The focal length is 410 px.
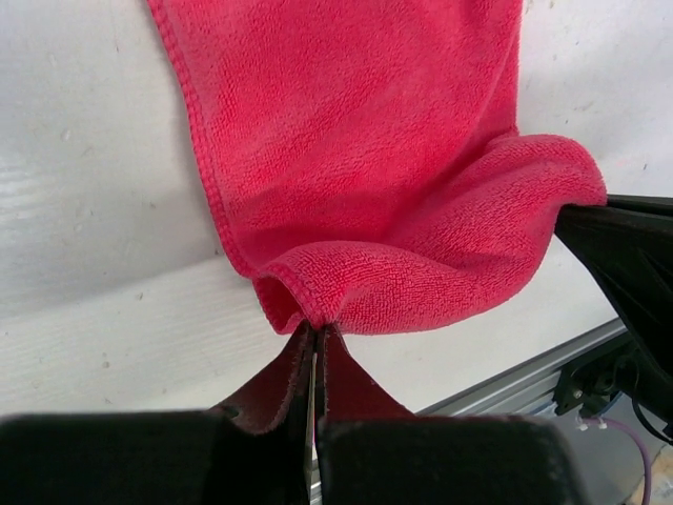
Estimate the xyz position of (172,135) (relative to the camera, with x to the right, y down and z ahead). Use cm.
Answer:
(-6.2, -4.4, 14.7)

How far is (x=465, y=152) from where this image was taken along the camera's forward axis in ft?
0.659

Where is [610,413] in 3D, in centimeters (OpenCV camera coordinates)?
(33.9, 20.1, 51.5)

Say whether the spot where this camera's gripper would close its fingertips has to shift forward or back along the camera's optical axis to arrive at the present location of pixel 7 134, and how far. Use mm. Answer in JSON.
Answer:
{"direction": "back", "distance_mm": 22}

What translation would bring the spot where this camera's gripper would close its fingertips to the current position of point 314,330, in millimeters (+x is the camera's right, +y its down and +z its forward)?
(-1, -1, -19)

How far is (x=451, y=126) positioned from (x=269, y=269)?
111 mm

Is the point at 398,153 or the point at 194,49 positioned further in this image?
the point at 398,153

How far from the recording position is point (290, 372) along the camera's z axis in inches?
3.68

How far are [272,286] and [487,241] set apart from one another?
8.9 centimetres

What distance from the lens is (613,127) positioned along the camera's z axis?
26.5 cm

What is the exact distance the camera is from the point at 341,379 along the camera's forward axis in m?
0.090

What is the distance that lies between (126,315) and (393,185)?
12.9 cm

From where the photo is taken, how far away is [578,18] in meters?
0.210

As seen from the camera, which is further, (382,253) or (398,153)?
(398,153)

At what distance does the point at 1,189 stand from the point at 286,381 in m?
0.118

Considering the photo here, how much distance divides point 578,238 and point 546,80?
3.89 inches

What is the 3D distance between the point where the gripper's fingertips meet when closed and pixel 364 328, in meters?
0.016

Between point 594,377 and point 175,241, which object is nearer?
point 175,241

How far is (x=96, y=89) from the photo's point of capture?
131mm

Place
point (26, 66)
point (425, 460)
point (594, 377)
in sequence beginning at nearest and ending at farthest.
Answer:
point (425, 460), point (26, 66), point (594, 377)

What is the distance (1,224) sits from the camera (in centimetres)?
13.5

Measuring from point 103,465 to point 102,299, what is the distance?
0.153 metres

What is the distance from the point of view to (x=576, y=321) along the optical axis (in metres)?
0.370

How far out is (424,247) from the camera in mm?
176

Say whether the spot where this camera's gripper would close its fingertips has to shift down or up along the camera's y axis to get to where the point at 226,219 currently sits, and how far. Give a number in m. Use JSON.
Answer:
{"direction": "up", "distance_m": 0.039}

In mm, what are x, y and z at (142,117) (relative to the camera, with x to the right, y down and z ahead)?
(-69, -48, 140)

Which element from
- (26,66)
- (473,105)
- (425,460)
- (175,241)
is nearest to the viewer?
(425,460)
